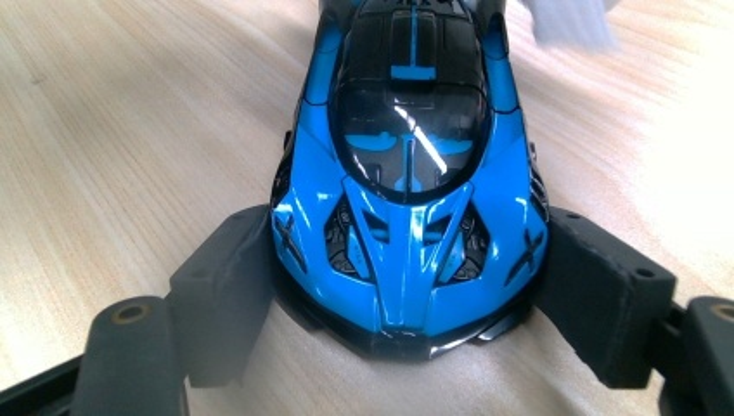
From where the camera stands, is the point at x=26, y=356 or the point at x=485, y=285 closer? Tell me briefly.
The point at x=485, y=285 is closer to the camera.
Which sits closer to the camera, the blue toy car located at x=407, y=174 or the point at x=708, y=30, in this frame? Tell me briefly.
The blue toy car located at x=407, y=174.
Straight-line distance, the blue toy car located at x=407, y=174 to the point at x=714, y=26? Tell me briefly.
Around 17.3 cm, point to point.
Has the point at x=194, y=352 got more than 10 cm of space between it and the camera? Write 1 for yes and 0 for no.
0
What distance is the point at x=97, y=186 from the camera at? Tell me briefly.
12.3 cm or so.
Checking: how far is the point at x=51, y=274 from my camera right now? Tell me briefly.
I'd say 10.8 cm.
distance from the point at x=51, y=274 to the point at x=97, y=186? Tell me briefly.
approx 3.1 cm
